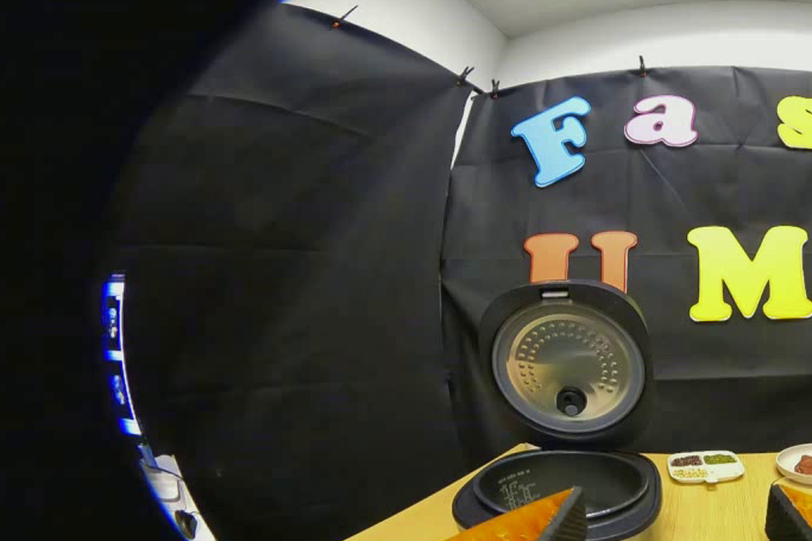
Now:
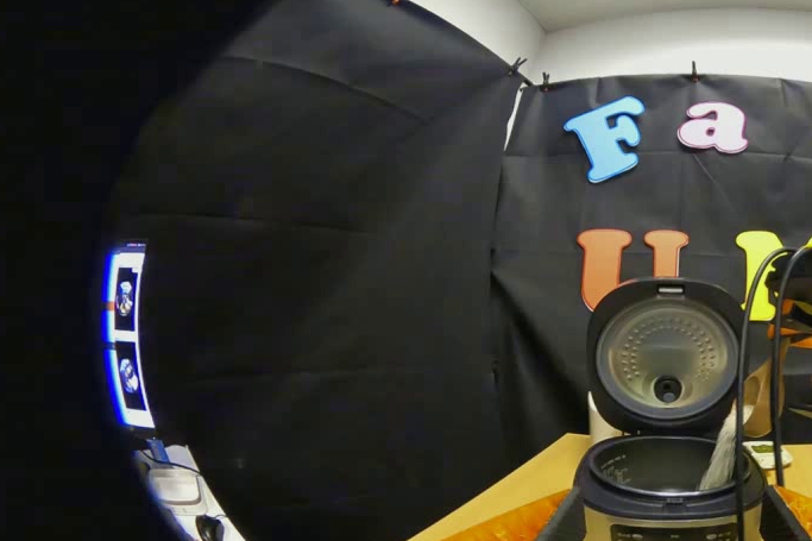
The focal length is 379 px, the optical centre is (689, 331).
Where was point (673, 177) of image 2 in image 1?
[621, 176]
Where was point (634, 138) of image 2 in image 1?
[580, 139]
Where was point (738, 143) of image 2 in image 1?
[687, 135]
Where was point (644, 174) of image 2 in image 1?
[592, 174]
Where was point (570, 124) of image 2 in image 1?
[516, 129]
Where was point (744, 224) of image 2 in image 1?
[696, 220]
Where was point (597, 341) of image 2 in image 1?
[491, 351]
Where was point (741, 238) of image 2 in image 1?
[692, 235]
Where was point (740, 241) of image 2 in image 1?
[691, 239]
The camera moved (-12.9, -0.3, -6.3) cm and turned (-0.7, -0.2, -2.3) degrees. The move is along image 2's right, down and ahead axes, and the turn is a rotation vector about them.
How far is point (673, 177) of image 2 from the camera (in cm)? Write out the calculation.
Match in image 1: (621, 176)
Lens distortion: too large to triangulate
Depth ≈ 106.1 cm
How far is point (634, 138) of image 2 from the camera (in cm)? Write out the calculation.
Match in image 1: (580, 139)
Lens distortion: too large to triangulate
Depth ≈ 105.0 cm
